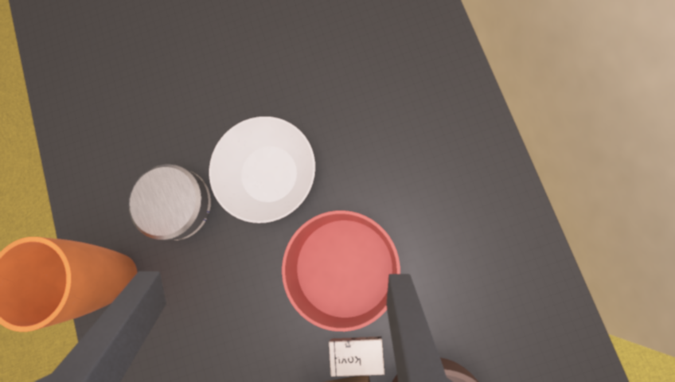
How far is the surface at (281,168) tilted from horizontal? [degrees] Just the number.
0
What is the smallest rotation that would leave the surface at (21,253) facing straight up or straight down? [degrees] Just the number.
88
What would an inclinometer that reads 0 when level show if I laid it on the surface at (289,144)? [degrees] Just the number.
49
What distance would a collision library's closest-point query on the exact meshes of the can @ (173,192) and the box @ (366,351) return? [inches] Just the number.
7.7
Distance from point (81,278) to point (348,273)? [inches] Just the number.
10.1
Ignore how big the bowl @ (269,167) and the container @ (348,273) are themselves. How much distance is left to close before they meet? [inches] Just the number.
0.9
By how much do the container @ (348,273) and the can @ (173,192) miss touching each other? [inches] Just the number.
4.4
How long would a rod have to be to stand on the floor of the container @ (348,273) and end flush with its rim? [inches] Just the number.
1.8
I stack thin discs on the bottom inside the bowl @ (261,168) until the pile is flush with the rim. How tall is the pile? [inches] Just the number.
1.2
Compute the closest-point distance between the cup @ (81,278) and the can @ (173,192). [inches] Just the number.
1.4
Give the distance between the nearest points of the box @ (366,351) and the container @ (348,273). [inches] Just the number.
0.7
